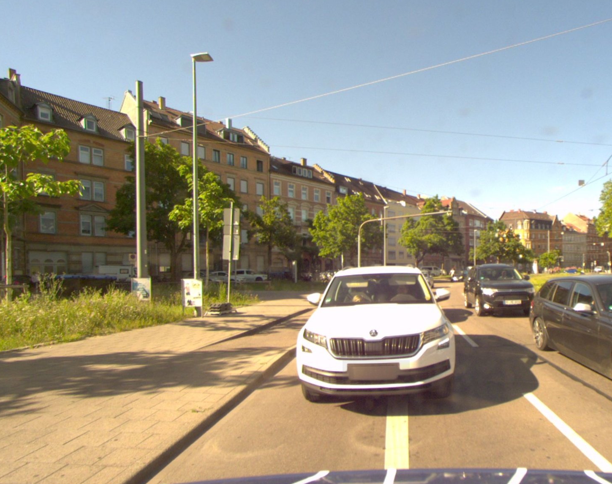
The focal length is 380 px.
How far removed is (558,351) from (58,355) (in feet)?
29.6

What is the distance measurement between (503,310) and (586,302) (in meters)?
5.47

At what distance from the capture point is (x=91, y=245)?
45.7 m

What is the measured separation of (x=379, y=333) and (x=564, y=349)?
3362 mm

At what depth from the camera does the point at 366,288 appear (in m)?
5.48

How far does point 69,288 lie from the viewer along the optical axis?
74.4 feet

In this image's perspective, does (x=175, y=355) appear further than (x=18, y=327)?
No

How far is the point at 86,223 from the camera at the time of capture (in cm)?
4592

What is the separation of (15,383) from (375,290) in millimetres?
5329

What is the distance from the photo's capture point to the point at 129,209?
3224cm

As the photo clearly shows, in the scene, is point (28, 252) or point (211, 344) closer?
point (211, 344)

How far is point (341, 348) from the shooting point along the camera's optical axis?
154 inches

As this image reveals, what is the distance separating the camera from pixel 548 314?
581cm

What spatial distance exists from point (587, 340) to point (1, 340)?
10790 mm

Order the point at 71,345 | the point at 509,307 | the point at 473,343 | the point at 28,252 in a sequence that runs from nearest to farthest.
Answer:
the point at 473,343 < the point at 71,345 < the point at 509,307 < the point at 28,252

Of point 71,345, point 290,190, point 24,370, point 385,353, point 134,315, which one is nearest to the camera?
point 385,353

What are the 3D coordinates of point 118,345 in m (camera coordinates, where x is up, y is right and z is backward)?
(-2.26, -3.79, -9.17)

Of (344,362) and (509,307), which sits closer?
(344,362)

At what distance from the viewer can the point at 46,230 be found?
4386cm

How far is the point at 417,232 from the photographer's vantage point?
56.0 metres

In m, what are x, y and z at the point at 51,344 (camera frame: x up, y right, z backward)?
(-2.18, -5.01, -9.21)

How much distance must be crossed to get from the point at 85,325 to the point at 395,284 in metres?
8.09

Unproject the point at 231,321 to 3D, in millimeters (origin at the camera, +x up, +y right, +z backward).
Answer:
(-2618, -2204, -13268)
